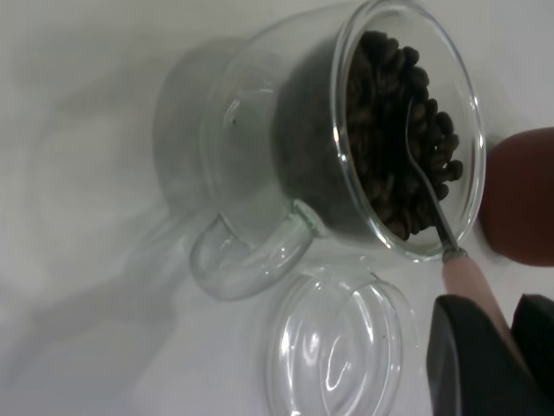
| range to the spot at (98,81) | 198 millimetres |
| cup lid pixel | (336,347) |
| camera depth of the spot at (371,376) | 283 millimetres |
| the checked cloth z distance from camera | no checked cloth visible |
